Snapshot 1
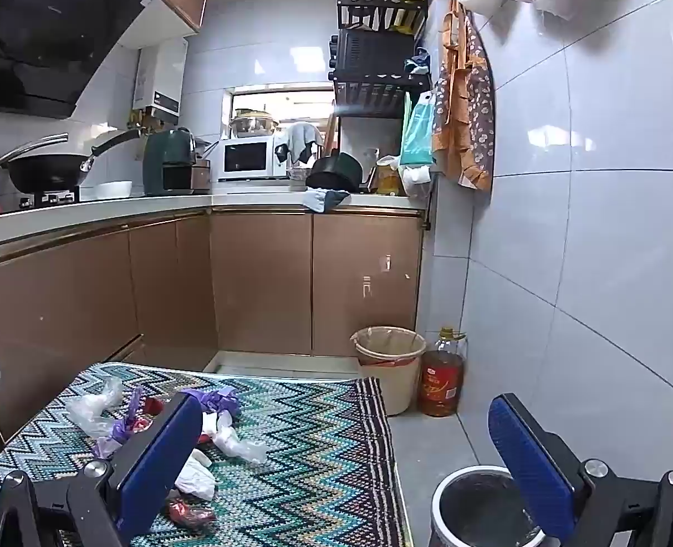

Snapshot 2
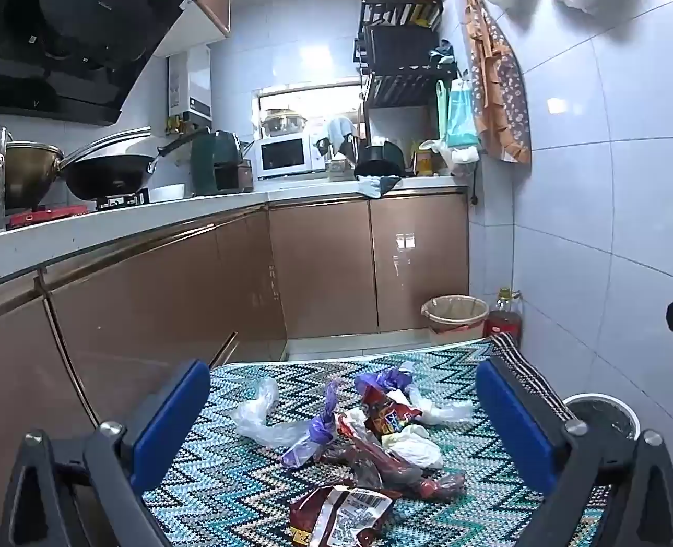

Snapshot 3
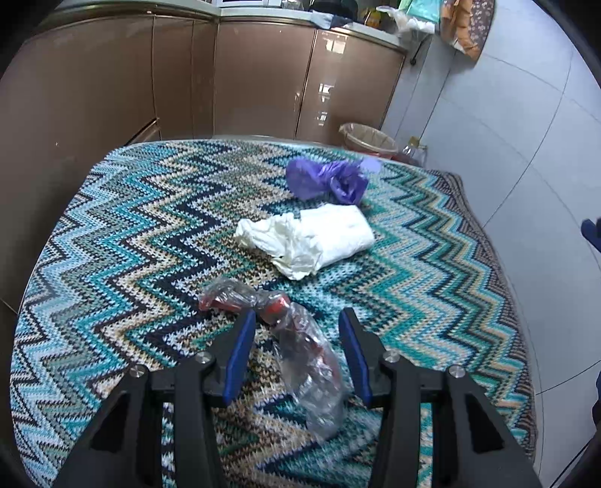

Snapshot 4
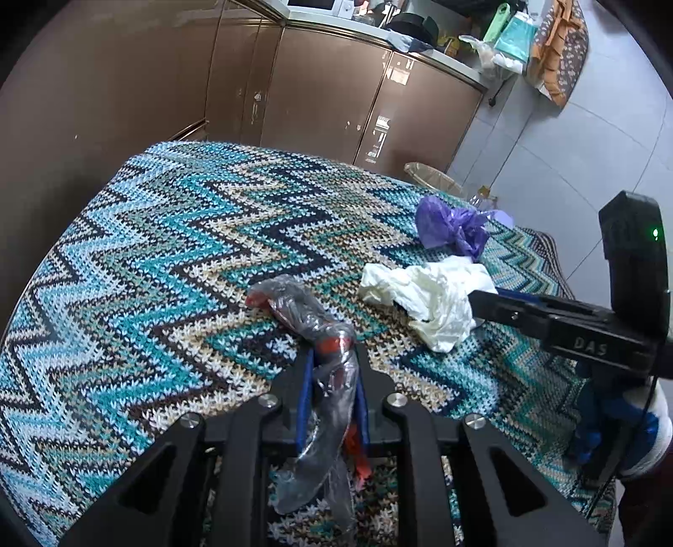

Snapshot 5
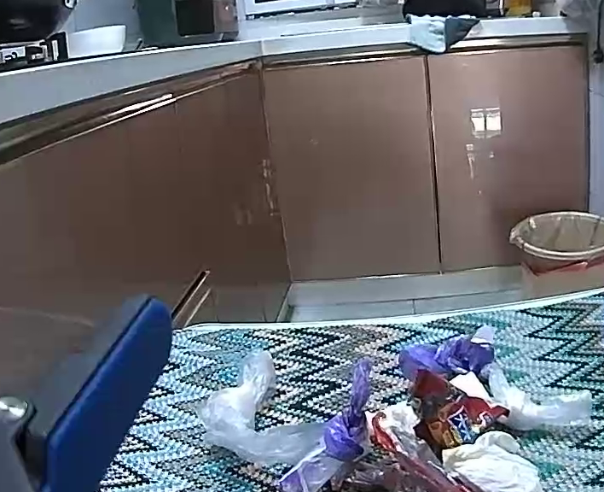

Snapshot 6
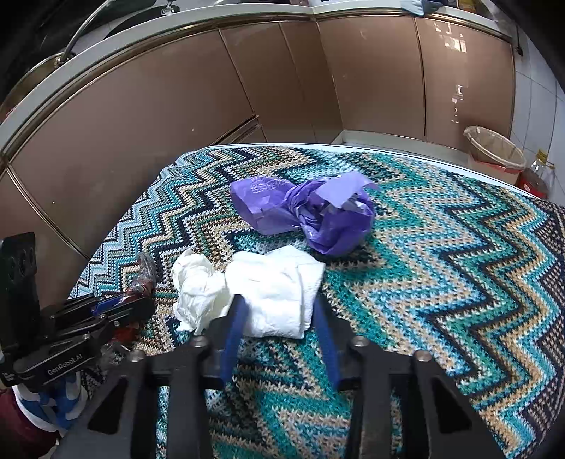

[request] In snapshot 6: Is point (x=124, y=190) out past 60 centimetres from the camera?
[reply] Nope.
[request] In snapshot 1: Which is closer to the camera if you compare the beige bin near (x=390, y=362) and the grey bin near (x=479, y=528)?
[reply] The grey bin, it seems.
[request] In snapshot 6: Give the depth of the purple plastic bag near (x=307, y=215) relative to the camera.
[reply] Approximately 13.5 centimetres.
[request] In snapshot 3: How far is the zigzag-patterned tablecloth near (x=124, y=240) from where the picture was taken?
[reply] 17.0 centimetres or so.
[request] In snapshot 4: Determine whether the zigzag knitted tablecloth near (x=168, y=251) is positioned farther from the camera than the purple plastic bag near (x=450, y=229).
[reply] Nope.
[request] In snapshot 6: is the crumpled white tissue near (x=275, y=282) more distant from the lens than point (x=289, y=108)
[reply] Nope.
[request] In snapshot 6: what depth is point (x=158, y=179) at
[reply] Its depth is about 32.7 centimetres.
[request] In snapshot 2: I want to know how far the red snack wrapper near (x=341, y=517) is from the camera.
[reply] Maybe 25.4 centimetres.
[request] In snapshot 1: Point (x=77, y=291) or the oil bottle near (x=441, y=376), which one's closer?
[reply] I'd say point (x=77, y=291).
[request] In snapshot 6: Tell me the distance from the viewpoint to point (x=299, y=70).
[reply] I'd estimate 62.2 centimetres.
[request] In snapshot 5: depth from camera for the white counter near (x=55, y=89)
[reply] It's about 49.9 centimetres away.
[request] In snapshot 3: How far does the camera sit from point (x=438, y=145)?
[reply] Close to 82.5 centimetres.
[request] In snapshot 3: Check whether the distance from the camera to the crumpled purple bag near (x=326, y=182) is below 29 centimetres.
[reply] Yep.
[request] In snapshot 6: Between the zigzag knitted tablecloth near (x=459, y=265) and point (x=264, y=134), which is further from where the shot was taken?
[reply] Point (x=264, y=134) is the farther one.
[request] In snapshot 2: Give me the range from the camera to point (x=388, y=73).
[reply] Its depth is about 120.8 centimetres.
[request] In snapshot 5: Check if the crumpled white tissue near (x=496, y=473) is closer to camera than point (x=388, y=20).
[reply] Yep.
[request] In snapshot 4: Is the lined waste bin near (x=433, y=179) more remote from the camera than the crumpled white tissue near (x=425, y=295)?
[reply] Yep.
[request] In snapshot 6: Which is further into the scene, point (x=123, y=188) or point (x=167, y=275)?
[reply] Point (x=123, y=188), by depth.
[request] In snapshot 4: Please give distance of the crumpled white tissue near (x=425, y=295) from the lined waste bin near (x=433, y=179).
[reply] Roughly 107.0 centimetres in a straight line.
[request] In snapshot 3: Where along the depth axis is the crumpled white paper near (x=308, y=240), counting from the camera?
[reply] It's roughly 16.7 centimetres from the lens.
